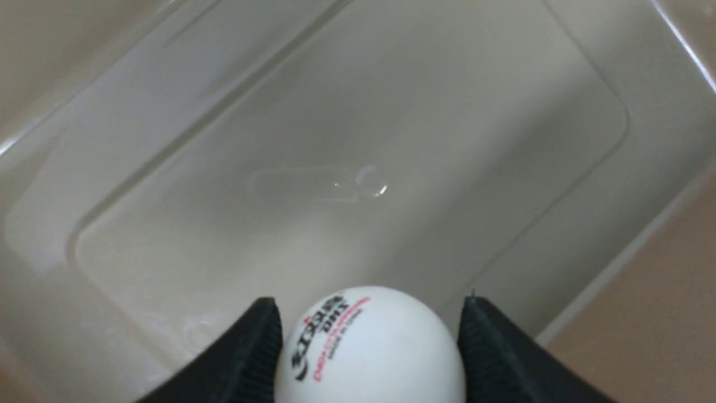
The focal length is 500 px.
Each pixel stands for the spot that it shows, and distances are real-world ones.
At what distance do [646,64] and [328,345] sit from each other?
16.0 cm

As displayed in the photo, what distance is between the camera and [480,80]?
0.558 ft

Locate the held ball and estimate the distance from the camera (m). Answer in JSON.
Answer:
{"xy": [369, 347], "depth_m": 0.089}

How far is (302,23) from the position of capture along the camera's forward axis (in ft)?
0.524

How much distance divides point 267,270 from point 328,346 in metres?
0.072

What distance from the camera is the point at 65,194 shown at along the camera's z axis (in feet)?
0.490

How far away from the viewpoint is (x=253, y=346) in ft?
0.296

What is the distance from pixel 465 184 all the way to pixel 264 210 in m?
0.068

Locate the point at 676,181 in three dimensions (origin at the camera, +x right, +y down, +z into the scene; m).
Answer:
(0.114, -0.010, 0.184)

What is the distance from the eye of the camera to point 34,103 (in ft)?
0.482

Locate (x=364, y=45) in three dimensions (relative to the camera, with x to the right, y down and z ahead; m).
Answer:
(0.002, -0.052, 0.163)

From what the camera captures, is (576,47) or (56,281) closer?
(56,281)

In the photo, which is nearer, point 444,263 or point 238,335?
point 238,335

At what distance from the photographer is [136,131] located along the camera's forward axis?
152 millimetres

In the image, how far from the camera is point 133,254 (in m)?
0.153

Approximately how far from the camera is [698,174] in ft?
0.602

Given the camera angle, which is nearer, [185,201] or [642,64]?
[185,201]

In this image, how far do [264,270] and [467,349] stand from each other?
76 millimetres
